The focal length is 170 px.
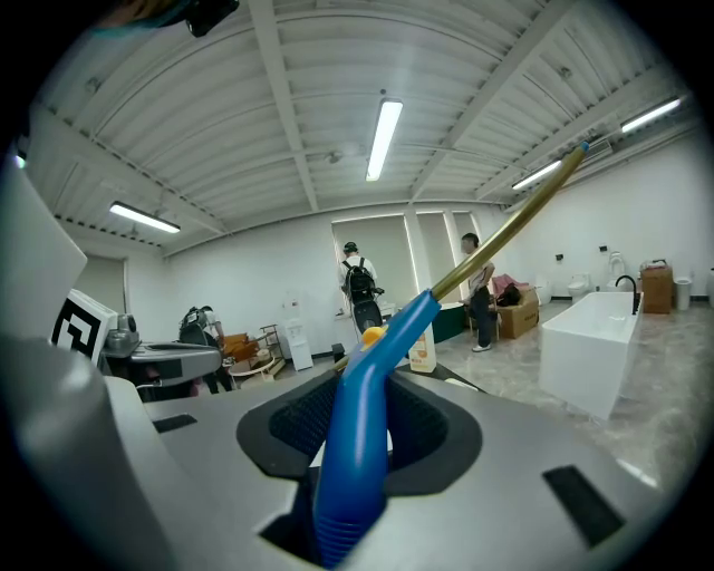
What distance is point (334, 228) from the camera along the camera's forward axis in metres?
3.38

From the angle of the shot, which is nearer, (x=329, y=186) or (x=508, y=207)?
(x=329, y=186)

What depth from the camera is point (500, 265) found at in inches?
145.13

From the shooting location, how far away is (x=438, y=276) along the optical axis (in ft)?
11.84

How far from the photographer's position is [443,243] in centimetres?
365.6

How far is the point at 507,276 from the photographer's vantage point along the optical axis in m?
3.63

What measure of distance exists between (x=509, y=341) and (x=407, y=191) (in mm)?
3365

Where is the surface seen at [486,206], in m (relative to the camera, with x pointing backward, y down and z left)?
(-3.727, -2.239, -3.459)

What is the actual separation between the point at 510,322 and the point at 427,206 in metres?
2.96

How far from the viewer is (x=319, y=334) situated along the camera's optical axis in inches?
125.90

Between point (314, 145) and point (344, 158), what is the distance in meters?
0.51

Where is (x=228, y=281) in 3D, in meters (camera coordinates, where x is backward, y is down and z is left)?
(-3.029, -0.146, 2.789)

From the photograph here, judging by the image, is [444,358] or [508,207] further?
[508,207]

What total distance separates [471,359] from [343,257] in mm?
2834

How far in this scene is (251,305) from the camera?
10.067ft

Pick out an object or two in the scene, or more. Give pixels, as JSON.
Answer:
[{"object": "handle", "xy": [359, 441]}, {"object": "blade", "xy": [509, 229]}]

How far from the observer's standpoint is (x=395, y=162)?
2305 millimetres

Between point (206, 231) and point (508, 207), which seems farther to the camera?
point (508, 207)
